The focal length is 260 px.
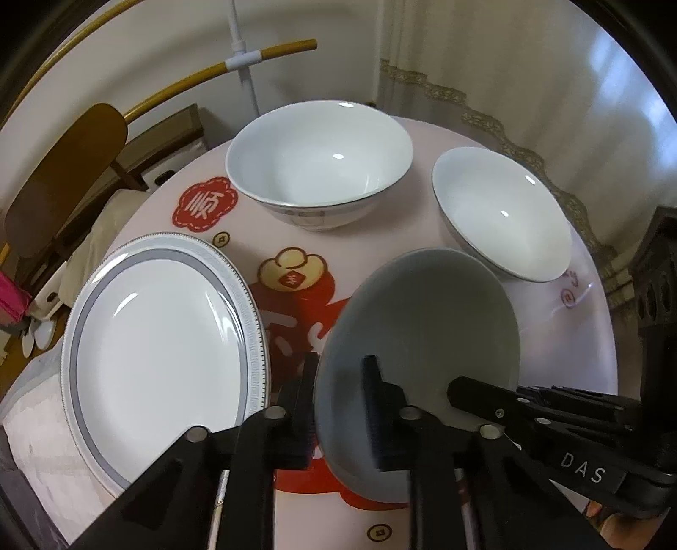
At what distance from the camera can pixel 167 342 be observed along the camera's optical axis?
0.187 m

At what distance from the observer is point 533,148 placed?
0.613m

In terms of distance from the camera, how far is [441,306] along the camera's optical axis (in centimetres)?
13.5

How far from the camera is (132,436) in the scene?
149 mm

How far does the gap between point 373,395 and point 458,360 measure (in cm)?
8.0

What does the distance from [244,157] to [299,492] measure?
0.282 meters

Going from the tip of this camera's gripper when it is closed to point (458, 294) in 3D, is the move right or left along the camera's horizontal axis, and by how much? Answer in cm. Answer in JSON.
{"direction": "right", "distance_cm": 6.8}

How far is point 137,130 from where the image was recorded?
2.750ft

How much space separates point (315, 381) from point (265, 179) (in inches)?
7.83

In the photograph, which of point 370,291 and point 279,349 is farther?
point 279,349

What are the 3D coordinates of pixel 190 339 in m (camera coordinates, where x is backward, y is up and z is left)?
(-0.186, -0.038, 0.116)

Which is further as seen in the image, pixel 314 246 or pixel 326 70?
pixel 326 70

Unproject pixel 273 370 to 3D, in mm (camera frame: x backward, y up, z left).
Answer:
(-194, -60, 48)

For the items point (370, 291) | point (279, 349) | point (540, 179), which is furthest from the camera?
point (540, 179)

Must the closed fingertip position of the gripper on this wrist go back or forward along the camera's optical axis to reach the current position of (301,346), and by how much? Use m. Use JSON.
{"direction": "forward", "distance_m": 0.071}

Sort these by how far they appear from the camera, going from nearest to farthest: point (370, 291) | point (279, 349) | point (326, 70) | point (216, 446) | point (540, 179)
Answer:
point (216, 446), point (370, 291), point (279, 349), point (540, 179), point (326, 70)

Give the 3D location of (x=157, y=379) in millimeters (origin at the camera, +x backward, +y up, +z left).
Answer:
(-175, -72, 149)

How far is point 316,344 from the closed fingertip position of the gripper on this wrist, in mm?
73

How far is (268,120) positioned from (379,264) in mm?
175

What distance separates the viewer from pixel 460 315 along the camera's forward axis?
0.449ft

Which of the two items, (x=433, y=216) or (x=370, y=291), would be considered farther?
(x=433, y=216)

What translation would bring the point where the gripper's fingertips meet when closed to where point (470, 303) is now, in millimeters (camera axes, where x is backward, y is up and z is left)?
(-4, 29, -76)

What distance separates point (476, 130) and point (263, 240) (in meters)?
1.045

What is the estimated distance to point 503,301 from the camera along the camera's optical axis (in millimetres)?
129

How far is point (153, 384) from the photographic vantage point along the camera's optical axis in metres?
0.173

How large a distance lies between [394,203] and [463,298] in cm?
14.8

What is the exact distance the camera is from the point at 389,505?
0.500 feet
